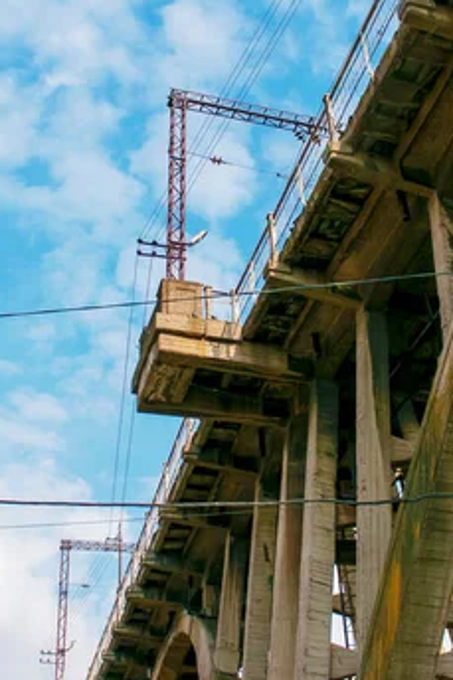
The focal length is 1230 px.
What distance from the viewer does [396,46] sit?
15.9m

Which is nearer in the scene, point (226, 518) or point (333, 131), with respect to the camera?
point (333, 131)

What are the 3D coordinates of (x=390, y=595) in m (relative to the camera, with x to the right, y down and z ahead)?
(1.95, 3.04, 14.63)

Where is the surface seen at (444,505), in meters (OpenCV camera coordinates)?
(2.53, 1.92, 14.27)

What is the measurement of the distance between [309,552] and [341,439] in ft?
15.9

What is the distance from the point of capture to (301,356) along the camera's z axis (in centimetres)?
2235

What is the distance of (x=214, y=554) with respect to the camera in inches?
1293

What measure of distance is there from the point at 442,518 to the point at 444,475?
51 cm

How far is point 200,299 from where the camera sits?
21541 millimetres

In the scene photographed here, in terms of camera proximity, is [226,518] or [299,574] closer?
[299,574]

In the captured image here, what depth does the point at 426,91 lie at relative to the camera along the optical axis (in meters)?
16.7

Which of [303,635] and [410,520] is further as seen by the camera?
[303,635]

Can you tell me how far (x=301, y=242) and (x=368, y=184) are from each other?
72.1 inches

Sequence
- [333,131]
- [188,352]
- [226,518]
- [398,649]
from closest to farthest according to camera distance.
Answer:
[398,649] < [333,131] < [188,352] < [226,518]

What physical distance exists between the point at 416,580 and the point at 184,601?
21979mm

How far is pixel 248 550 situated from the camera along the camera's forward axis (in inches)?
1156

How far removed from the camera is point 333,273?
20.1 m

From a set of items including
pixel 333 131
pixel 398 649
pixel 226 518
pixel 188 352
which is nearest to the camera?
pixel 398 649

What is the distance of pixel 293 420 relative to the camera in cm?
2364

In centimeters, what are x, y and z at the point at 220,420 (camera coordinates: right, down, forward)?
(-11, 157, 2420)

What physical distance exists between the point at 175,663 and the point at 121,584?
11.5 feet

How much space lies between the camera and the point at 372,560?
17.7 m

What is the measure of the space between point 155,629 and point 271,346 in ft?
61.3
